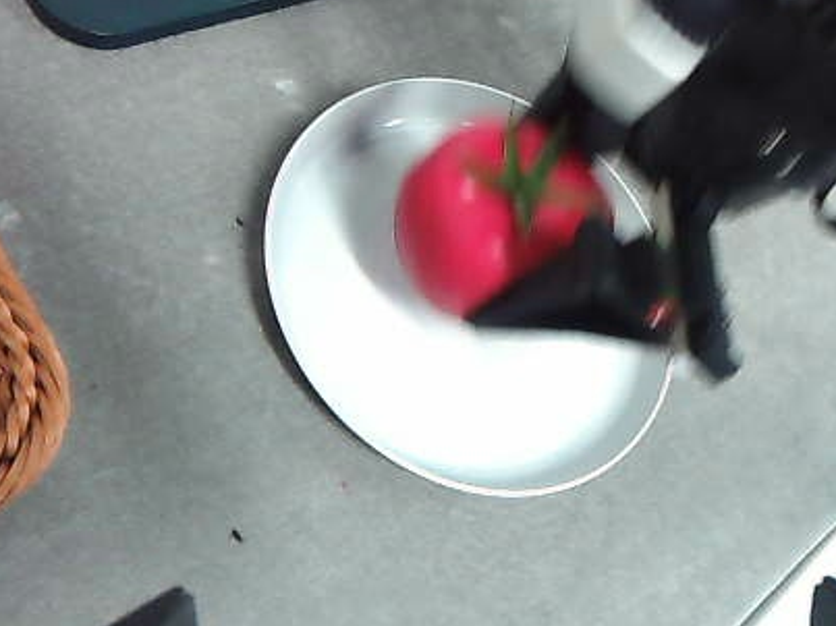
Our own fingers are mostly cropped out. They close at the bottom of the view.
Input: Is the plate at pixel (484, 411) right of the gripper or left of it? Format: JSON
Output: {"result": "left"}
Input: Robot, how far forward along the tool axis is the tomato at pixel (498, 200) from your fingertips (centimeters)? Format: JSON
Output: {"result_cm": 22.8}
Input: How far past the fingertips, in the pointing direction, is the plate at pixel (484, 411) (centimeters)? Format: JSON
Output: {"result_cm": 25.6}
